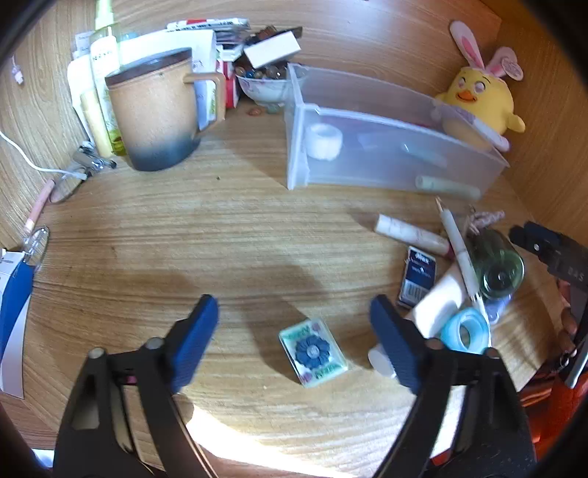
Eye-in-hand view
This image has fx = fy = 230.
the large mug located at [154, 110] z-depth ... 5.6 inches.
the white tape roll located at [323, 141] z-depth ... 6.2 inches.
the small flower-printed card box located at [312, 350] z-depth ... 4.2 inches.
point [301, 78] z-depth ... 9.5 inches.
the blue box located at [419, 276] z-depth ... 5.7 inches.
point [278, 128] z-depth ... 10.2 inches.
